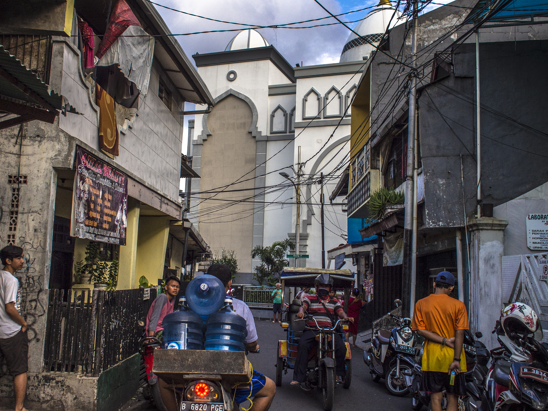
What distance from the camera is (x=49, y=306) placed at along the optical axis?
622cm

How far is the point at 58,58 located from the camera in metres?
7.30

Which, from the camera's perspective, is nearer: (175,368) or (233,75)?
(175,368)

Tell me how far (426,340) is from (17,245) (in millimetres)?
5311

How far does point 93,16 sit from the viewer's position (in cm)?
953

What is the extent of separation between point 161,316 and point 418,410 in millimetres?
3913

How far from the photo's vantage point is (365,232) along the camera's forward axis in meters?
16.1

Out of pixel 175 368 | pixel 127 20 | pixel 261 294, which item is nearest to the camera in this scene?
pixel 175 368

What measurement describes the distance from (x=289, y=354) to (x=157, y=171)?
6.57 m

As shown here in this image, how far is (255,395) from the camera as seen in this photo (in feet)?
13.5

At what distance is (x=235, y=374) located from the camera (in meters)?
3.46

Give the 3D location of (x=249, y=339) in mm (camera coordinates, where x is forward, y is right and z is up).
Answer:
(4173, -210, -1149)

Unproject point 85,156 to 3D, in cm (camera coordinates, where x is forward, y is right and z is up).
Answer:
(751, -292, 76)

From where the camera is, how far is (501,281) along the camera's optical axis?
361 inches

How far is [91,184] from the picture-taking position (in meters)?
7.99

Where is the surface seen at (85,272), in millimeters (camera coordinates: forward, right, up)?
(9695, -3768, -1347)

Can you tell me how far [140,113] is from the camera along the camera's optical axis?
440 inches

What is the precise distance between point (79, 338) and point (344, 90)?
109 ft

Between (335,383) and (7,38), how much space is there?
6852 mm

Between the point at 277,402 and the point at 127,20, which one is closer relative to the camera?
the point at 277,402

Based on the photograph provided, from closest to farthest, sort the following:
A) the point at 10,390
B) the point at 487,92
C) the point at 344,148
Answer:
the point at 10,390
the point at 487,92
the point at 344,148

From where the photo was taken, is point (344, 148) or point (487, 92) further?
point (344, 148)

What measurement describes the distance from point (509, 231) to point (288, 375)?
527cm
